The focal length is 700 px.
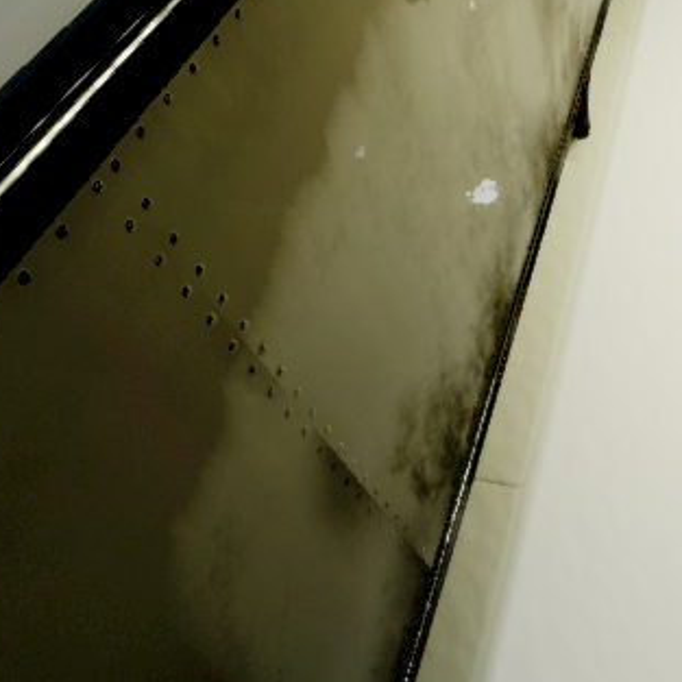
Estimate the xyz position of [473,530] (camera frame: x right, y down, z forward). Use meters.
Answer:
(0.82, 1.13, 4.39)

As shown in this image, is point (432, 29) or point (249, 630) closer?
point (249, 630)

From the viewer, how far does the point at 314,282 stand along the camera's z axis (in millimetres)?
2238

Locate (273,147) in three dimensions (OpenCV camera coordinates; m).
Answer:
(-0.19, -0.57, 1.98)

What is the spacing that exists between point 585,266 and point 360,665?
3510 mm

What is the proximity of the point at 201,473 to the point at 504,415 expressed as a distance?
321 cm

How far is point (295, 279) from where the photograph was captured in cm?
215

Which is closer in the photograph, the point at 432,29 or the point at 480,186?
the point at 432,29

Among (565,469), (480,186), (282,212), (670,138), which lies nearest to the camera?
(282,212)

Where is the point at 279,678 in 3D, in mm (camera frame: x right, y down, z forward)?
(-179, 1024, 2330)

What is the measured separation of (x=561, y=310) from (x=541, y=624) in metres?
2.12

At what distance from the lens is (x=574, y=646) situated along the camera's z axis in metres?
3.87

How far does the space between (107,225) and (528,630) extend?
11.3 ft

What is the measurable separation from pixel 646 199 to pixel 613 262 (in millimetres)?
705

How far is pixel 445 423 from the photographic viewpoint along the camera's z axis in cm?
329

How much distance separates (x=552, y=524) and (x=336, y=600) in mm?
2126

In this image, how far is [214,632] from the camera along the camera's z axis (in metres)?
2.03

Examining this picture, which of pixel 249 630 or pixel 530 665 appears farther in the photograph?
pixel 530 665

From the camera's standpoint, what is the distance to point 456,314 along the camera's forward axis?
3279mm

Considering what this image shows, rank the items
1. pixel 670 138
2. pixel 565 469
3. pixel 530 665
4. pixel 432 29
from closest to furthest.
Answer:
pixel 432 29
pixel 530 665
pixel 565 469
pixel 670 138

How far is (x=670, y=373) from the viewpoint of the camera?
4478 millimetres

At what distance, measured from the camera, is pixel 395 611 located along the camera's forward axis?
3.01 meters

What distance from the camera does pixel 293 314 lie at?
85.0 inches
